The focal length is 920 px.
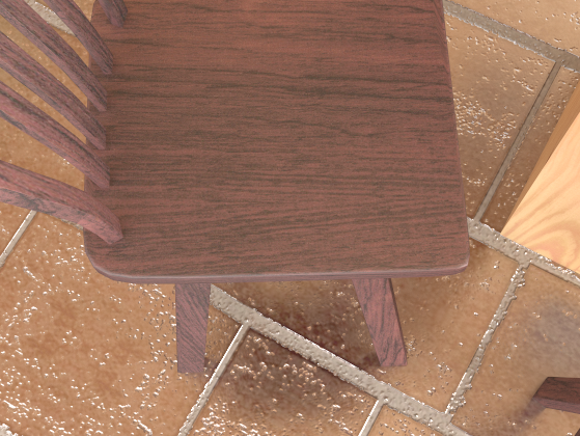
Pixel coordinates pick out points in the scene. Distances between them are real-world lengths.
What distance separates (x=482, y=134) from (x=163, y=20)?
103 centimetres

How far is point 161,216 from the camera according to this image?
3.36 ft

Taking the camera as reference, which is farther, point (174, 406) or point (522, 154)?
point (522, 154)

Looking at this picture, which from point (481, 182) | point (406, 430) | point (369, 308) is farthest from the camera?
point (481, 182)

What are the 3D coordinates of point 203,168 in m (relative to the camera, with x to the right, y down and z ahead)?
(-0.10, -0.06, 1.04)

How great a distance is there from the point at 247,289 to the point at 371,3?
0.89 meters

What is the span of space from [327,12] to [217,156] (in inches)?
8.7

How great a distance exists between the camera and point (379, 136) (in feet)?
3.43

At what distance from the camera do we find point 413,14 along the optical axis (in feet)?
3.58

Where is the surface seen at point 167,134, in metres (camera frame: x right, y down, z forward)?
(-0.14, -0.10, 1.05)

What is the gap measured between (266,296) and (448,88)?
0.89 meters

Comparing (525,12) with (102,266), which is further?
(525,12)

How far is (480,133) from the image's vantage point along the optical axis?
1.96m

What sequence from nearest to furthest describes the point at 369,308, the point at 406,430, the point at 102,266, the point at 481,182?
the point at 102,266, the point at 369,308, the point at 406,430, the point at 481,182

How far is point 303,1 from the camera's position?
1102 mm

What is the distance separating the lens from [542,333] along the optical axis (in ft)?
6.01

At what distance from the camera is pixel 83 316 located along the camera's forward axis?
1863 millimetres

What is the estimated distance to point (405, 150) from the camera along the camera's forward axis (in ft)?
3.41

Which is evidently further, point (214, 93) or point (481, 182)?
point (481, 182)

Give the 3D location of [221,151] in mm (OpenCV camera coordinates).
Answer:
(-78, -76, 1046)

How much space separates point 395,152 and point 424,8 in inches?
7.3

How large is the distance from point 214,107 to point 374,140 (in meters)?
0.19

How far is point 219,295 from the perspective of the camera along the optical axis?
187 cm
